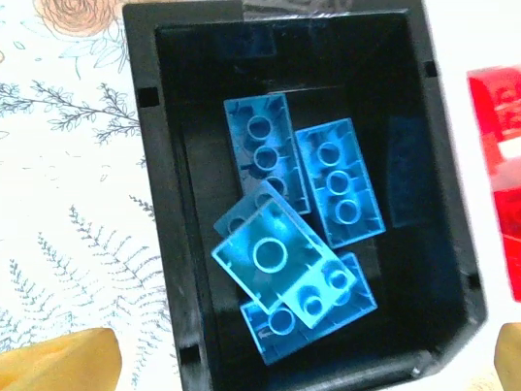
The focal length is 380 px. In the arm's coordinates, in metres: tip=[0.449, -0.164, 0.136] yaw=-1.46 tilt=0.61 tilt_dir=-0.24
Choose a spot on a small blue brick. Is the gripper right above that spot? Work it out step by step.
Small blue brick: at (259, 120)
Where the gripper would land: (271, 307)
Gap right in the picture ≈ -0.001 m
Gap up in the picture ≈ 0.089 m
Picture right, in the arm's axes = (cos(yaw), sin(yaw)) = (cos(-1.46), sin(-1.46)) = (0.111, -0.994)
Picture up, in the arm's axes = (-sin(yaw), cos(yaw)) = (0.994, 0.111)
Move = gap right × picture right + gap up × picture up = -0.001 × (0.111, -0.994) + 0.089 × (0.994, 0.111) = (0.088, 0.011) m
Goal = tip + move = (0.449, -0.164) + (0.088, 0.011) = (0.537, -0.153) m
Length of the move = √(0.088² + 0.011²) = 0.089 m
Lined up (within 0.02 m)? 0.089 ≥ 0.02, so no
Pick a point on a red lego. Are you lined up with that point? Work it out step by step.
Red lego: at (504, 97)
Where the gripper would land: (271, 307)
Gap right in the picture ≈ 0.151 m
Gap up in the picture ≈ 0.115 m
Picture right, in the arm's axes = (cos(yaw), sin(yaw)) = (cos(-1.46), sin(-1.46)) = (0.111, -0.994)
Picture up, in the arm's axes = (-sin(yaw), cos(yaw)) = (0.994, 0.111)
Move = gap right × picture right + gap up × picture up = 0.151 × (0.111, -0.994) + 0.115 × (0.994, 0.111) = (0.131, -0.137) m
Goal = tip + move = (0.449, -0.164) + (0.131, -0.137) = (0.580, -0.301) m
Length of the move = √(0.131² + (-0.137)²) = 0.190 m
Lined up (within 0.02 m)? 0.190 ≥ 0.02, so no
